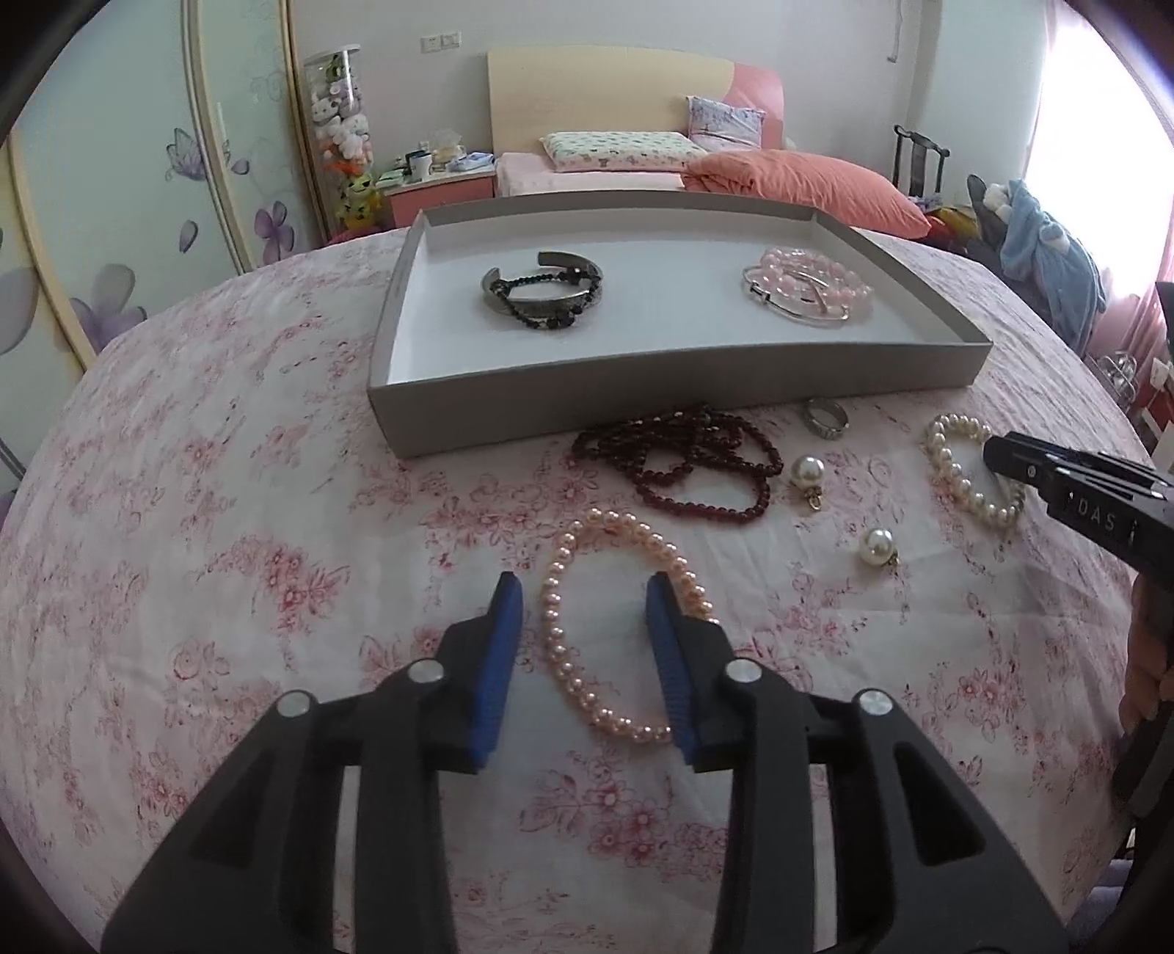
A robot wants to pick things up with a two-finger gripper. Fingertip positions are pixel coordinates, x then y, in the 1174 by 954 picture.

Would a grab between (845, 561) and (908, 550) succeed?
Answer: No

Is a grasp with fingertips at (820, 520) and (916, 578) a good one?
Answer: No

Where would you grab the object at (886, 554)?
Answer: [[862, 586], [887, 524]]

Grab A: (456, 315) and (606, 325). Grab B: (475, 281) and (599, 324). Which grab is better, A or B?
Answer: B

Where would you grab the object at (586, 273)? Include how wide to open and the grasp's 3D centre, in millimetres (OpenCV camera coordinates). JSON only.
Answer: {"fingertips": [[464, 296], [622, 287]], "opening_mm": 89, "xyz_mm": [-23, -105, 234]}

